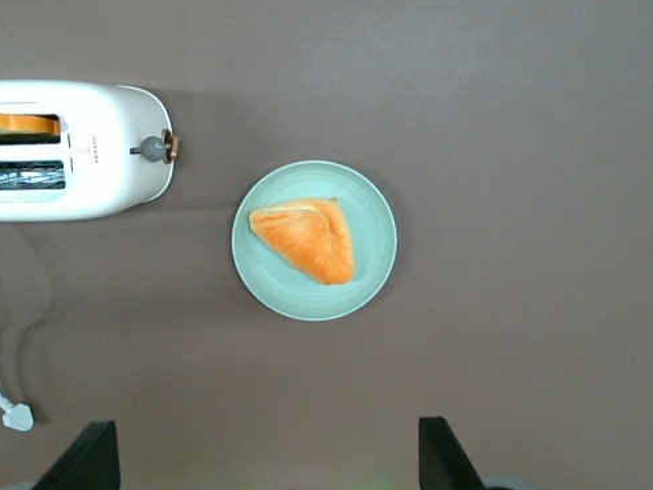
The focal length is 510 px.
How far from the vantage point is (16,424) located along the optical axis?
0.66 meters

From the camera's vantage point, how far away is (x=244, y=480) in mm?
715

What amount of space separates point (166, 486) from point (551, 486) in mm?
543

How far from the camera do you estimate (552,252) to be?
2.131 feet

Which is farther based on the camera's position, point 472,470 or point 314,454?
point 314,454

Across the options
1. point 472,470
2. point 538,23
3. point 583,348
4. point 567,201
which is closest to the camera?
point 472,470

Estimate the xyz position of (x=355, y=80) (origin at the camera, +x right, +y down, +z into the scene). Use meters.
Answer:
(0.034, -0.193, 0.597)

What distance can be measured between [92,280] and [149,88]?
0.835 ft

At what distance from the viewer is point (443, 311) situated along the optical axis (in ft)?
2.18

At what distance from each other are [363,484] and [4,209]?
57.2cm

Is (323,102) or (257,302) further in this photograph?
(257,302)

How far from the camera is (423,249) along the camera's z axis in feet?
2.12

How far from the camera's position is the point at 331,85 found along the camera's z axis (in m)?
0.60

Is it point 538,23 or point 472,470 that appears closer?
point 472,470

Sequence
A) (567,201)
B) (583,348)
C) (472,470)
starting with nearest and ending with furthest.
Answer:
(472,470) → (567,201) → (583,348)

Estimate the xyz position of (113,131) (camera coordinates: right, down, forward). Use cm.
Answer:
(-19.3, -10.2, 45.0)

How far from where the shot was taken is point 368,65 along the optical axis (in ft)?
1.95

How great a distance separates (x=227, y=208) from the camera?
2.061 ft

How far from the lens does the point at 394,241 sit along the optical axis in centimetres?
62.6

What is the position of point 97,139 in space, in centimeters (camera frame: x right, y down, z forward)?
(-20.6, -9.5, 44.7)

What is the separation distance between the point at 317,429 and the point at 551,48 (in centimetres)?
56.2

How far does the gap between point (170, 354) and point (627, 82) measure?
0.66m

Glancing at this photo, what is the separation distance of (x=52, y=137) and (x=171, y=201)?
0.18 metres
